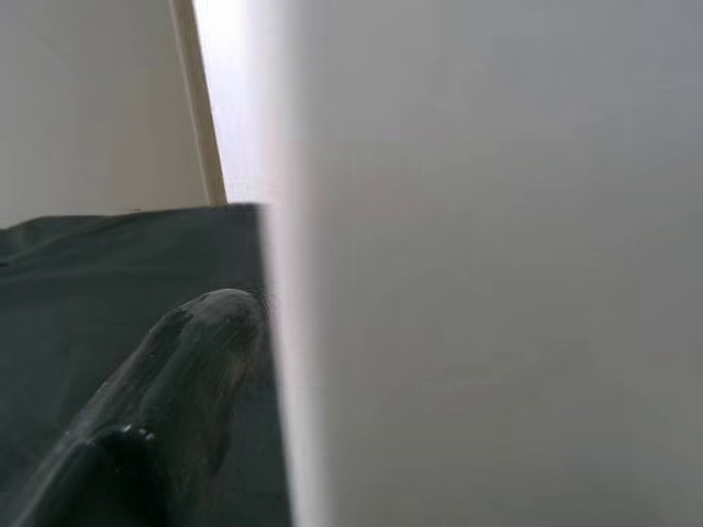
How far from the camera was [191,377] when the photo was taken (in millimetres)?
66

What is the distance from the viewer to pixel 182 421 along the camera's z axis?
65 millimetres

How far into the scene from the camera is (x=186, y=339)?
7.0cm

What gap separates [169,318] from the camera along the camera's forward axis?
0.096m
